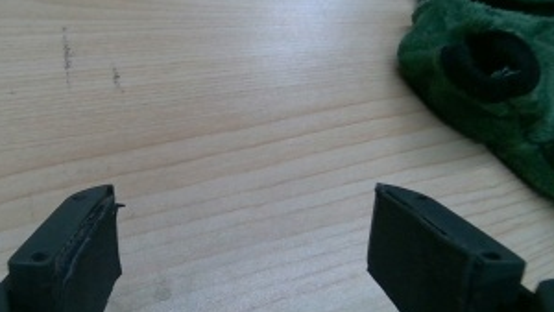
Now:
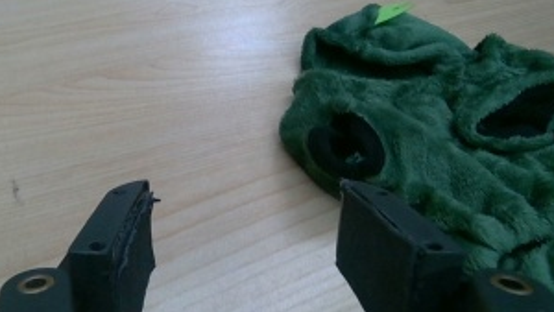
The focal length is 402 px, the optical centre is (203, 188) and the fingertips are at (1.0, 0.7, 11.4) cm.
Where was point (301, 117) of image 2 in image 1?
[426, 39]
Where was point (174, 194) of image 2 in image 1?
[281, 103]
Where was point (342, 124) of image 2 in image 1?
[481, 42]
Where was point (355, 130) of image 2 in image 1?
[502, 45]
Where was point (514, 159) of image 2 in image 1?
out of view
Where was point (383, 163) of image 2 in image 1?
[537, 81]
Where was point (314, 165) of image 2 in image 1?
[446, 83]
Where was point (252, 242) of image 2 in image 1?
[363, 161]
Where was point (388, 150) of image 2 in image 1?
[542, 70]
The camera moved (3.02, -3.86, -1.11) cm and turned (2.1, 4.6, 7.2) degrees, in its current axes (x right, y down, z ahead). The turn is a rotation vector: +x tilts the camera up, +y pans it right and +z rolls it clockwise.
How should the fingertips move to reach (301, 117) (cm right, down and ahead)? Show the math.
In image 1: (426, 39)
Lens distortion: small
With the camera's turn undone = (426, 39) rotated by (-2.1, -4.6, -7.2) degrees = (365, 37)
Parallax in y = 37 − 117 = -80 px
Pixels from centre = 37 − 188 = -151 px
Depth = (focal length × move down − pixels from centre × move ahead) / parallax = (402 × (-3.86) − (-151) × (-1.11)) / (-80) = (-1551.72 − 167.61) / (-80) = -1719.33 / (-80) = 21.5 cm
Right of the camera = (x − centre x) × depth / focal length = (301 − 203) × 21.5 / 402 = 5.2 cm
Down from the camera = (y − centre y) × depth / focal length = (117 − 188) × 21.5 / 402 = -3.8 cm
From the fingertips = (right, down, depth) − fingertips = (5.2, -3.8, 21.5) − (1.0, 0.7, 11.4) = (4.2, -4.5, 10.1) cm
Is that point where the fingertips would close? no
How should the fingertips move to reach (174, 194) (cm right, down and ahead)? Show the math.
In image 1: (281, 103)
Lens distortion: small
With the camera's turn undone = (281, 103) rotated by (-2.1, -4.6, -7.2) degrees = (237, 112)
Parallax in y = 112 − 194 = -82 px
Pixels from centre = 112 − 188 = -76 px
Depth = (focal length × move down − pixels from centre × move ahead) / parallax = (402 × (-3.86) − (-76) × (-1.11)) / (-82) = (-1551.72 − 84.36) / (-82) = -1636.08 / (-82) = 20.0 cm
Right of the camera = (x − centre x) × depth / focal length = (174 − 203) × 20.0 / 402 = -1.4 cm
Down from the camera = (y − centre y) × depth / focal length = (194 − 188) × 20.0 / 402 = 0.3 cm
From the fingertips = (right, down, depth) − fingertips = (-1.4, 0.3, 20.0) − (1.0, 0.7, 11.4) = (-2.4, -0.4, 8.6) cm
Is that point where the fingertips would close? no
